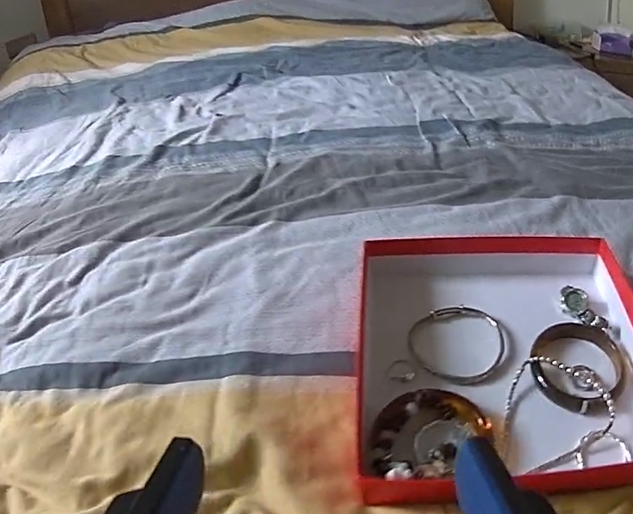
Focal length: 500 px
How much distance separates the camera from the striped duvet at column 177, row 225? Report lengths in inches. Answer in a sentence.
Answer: The striped duvet at column 177, row 225 appears at a camera distance of 20.6 inches.
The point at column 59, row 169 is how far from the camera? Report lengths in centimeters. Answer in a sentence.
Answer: The distance between the lens and the point at column 59, row 169 is 73.0 centimeters.
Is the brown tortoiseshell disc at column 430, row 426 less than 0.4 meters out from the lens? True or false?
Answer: true
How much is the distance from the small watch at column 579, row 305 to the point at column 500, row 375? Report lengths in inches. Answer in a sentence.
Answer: Measured point to point, the small watch at column 579, row 305 and the point at column 500, row 375 are 3.8 inches apart.
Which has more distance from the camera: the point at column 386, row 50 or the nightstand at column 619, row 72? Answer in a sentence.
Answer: Of the two, the nightstand at column 619, row 72 and the point at column 386, row 50, the farther is the nightstand at column 619, row 72.
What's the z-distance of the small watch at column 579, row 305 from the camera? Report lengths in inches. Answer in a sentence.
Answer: The small watch at column 579, row 305 appears at a camera distance of 13.7 inches.
